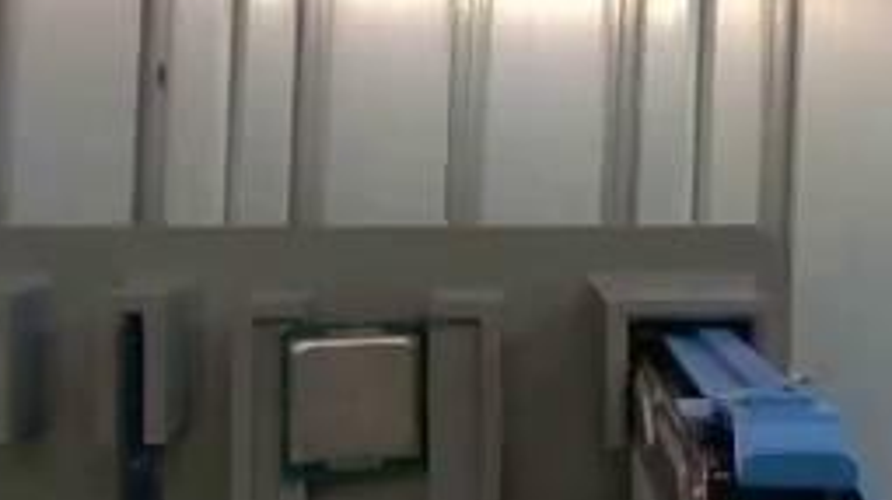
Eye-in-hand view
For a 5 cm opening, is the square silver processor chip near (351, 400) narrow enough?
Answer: yes
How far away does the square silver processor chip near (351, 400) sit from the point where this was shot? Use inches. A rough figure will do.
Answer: 13 in
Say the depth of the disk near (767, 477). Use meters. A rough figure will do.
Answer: 0.19 m
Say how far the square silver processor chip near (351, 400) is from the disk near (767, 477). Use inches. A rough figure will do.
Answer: 6 in
